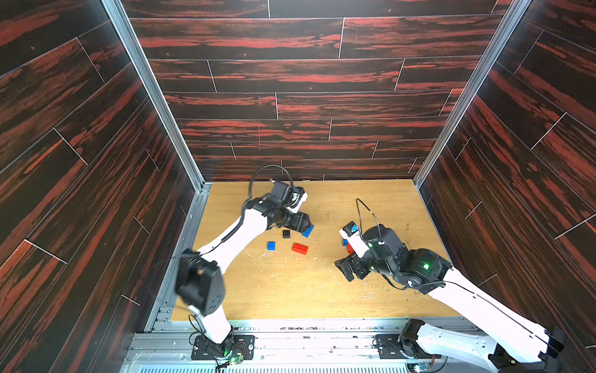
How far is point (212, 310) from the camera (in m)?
0.49
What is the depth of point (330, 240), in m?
1.02
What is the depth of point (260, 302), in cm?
85.3
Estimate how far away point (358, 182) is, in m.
1.25
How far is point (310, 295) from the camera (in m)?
0.87
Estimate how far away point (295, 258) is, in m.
0.96
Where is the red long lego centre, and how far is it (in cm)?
(297, 247), 96.7 cm
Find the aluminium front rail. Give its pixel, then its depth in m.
(283, 346), 0.766 m
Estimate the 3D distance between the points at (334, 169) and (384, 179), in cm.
29.8
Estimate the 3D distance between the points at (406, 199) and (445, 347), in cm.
75.8
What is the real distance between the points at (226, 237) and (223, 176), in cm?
80.2
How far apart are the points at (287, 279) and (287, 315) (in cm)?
13.2
